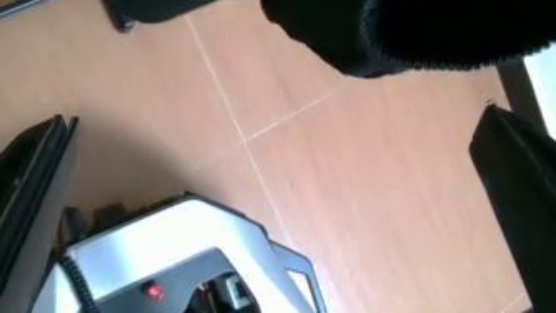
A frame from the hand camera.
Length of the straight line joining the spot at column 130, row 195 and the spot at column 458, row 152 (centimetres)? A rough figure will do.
92 centimetres
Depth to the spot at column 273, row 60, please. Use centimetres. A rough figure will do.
130 centimetres
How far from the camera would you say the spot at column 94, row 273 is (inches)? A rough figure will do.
33 inches
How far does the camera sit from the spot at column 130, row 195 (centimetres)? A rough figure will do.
112 centimetres
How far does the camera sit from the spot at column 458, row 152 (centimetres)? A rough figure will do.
156 centimetres
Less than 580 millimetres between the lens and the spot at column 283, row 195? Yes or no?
No
